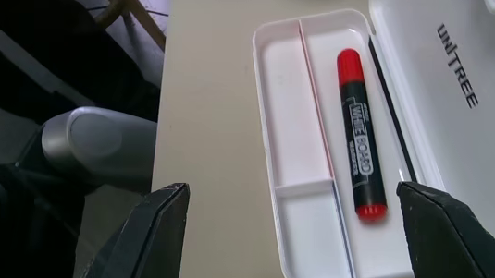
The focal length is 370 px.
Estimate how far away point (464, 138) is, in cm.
18.3
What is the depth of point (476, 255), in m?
0.081
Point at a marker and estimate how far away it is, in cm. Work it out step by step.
Location: (362, 151)
Edges: (346, 137), (373, 133)
Span in the image = sqrt((373 - 346)^2 + (137 - 133)^2) = 27 px
Physical span ≈ 1.6 cm
Distance from the camera = focal length * physical span / span in the image = 370 * 1.6 / 27 = 21.9 cm
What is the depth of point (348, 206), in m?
0.218
